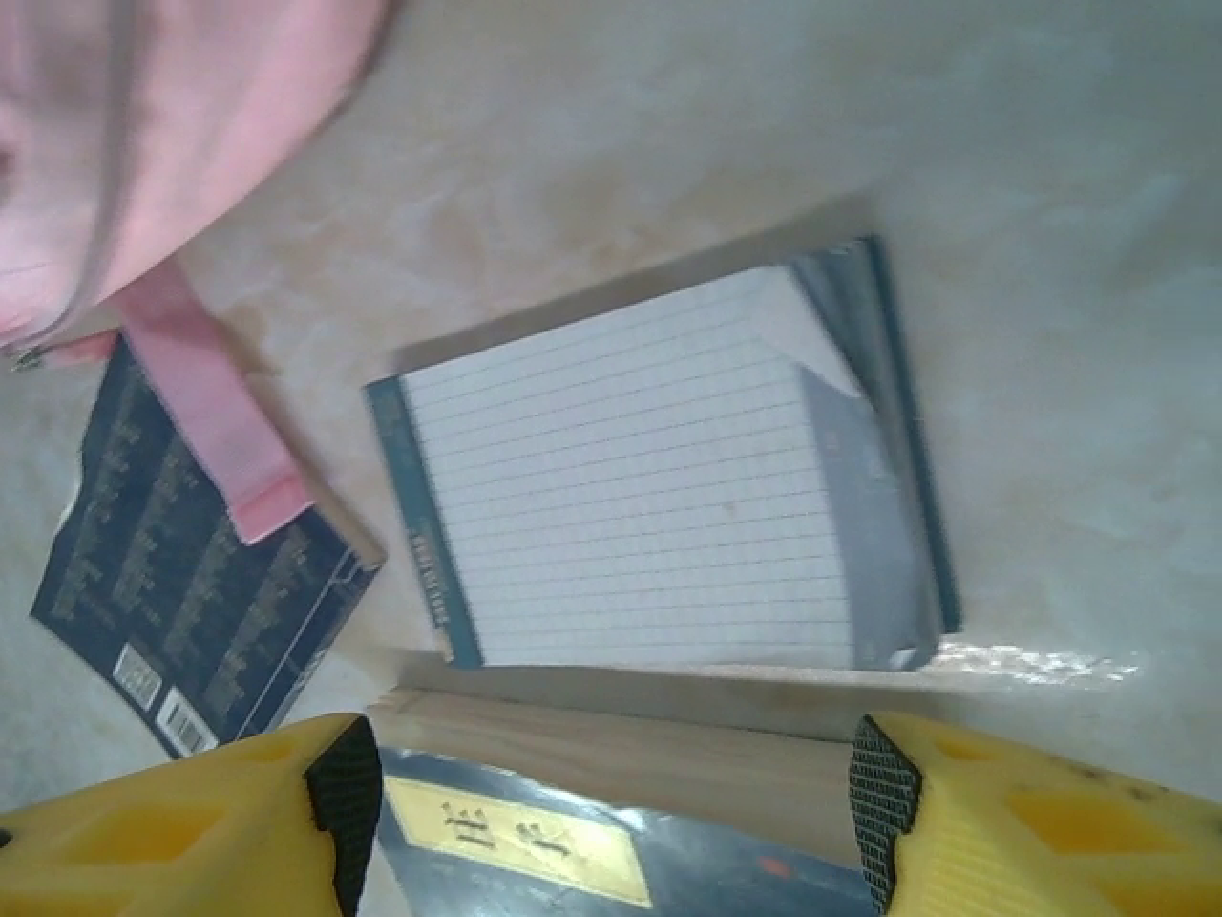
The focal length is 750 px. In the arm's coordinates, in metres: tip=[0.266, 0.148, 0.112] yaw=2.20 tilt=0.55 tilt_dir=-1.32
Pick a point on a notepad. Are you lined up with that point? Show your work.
Notepad: pixel (650, 478)
Going straight down, the gripper lands at: (812, 531)
Gap right in the image: about -0.042 m
Gap up in the image: about 0.006 m
Image right, in the arm's axes = (cos(yaw), sin(yaw)) = (cos(2.20), sin(2.20)) = (-0.589, 0.808)
Image up, in the arm's axes = (-sin(yaw), cos(yaw)) = (-0.808, -0.589)
Move = gap right * image right + gap up * image up = -0.042 * (-0.589, 0.808) + 0.006 * (-0.808, -0.589) = (0.020, -0.037) m
Target = tip + move = (0.266, 0.148) + (0.020, -0.037) = (0.286, 0.111) m
Distance to move = sqrt(0.020^2 + (-0.037)^2) = 0.042 m
Lined up (within 0.02 m)? 0.042 >= 0.02, so no
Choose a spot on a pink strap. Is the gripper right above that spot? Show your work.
Pink strap: pixel (210, 402)
Going straight down, the gripper lands at: (812, 531)
Gap right in the image: about -0.209 m
Gap up in the image: about 0.014 m
Image right, in the arm's axes = (cos(yaw), sin(yaw)) = (cos(2.20), sin(2.20)) = (-0.589, 0.808)
Image up, in the arm's axes = (-sin(yaw), cos(yaw)) = (-0.808, -0.589)
Move = gap right * image right + gap up * image up = -0.209 * (-0.589, 0.808) + 0.014 * (-0.808, -0.589) = (0.112, -0.177) m
Target = tip + move = (0.266, 0.148) + (0.112, -0.177) = (0.378, -0.029) m
Distance to move = sqrt(0.112^2 + (-0.177)^2) = 0.209 m
Lined up (within 0.02 m)? 0.209 >= 0.02, so no
